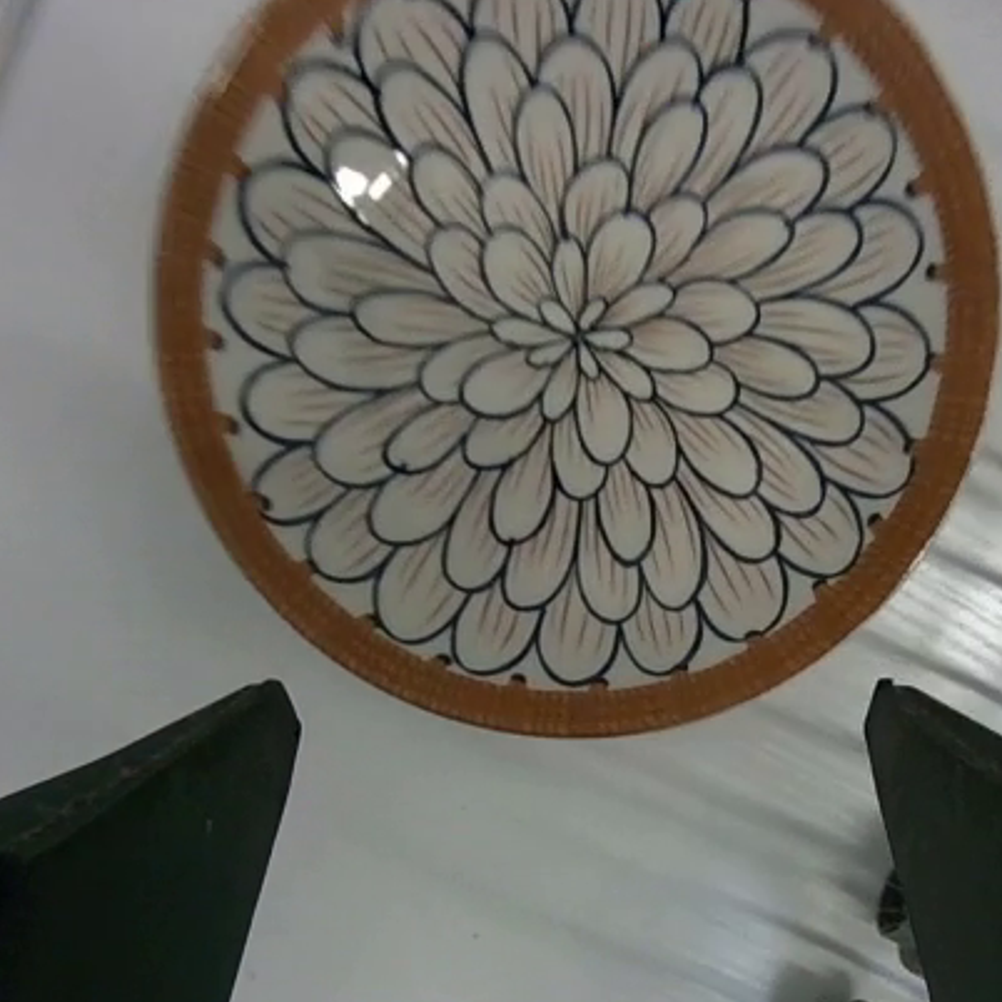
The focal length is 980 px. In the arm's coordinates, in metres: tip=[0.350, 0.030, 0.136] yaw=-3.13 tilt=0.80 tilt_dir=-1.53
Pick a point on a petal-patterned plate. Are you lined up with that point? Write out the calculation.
Petal-patterned plate: at (579, 300)
Spot straight below the gripper: (603, 619)
Gap right in the picture ≈ -0.006 m
Gap up in the picture ≈ 0.085 m
Picture right, in the arm's axes = (cos(yaw), sin(yaw)) = (cos(-3.13), sin(-3.13)) = (-1.000, -0.012)
Picture up, in the arm's axes = (-sin(yaw), cos(yaw)) = (0.012, -1.000)
Move = gap right · picture right + gap up · picture up = -0.006 · (-1.000, -0.012) + 0.085 · (0.012, -1.000) = (0.007, -0.085) m
Target = tip + move = (0.350, 0.030) + (0.007, -0.085) = (0.357, -0.055) m
Distance to move = √(0.007² + (-0.085)²) = 0.085 m
Lined up (within 0.02 m)? 0.085 ≥ 0.02, so no
